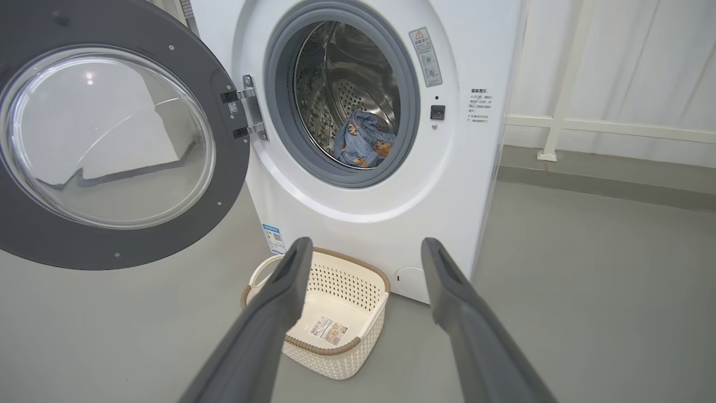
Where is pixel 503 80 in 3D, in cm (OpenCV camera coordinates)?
(18.4, -14.8, 33.6)

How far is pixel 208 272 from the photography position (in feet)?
2.644

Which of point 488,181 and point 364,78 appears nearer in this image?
point 488,181

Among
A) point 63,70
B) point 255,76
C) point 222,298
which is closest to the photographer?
point 63,70

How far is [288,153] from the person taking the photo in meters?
0.602

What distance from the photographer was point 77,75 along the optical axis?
0.347 metres

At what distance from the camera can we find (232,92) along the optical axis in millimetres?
526

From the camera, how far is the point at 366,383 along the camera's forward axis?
49.4cm

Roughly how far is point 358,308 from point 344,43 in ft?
2.170

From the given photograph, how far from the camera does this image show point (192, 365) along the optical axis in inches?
21.95

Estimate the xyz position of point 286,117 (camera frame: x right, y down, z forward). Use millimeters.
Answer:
(-144, -172, 578)

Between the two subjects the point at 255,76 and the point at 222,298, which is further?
the point at 222,298

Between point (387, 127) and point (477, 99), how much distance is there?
30.8 centimetres

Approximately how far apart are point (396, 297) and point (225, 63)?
0.620m

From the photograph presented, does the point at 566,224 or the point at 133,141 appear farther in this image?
the point at 566,224

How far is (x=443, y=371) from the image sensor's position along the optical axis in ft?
1.631

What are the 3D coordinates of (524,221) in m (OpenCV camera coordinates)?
(0.536, 0.070, 0.855)

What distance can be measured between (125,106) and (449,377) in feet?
2.249

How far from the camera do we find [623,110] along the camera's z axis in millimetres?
897

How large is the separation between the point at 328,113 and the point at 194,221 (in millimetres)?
474

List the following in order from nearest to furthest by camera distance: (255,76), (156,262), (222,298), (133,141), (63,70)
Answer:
(63,70) < (133,141) < (255,76) < (222,298) < (156,262)

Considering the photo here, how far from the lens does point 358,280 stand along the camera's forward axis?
61.7 centimetres

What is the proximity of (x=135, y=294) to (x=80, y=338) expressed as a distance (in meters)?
0.151
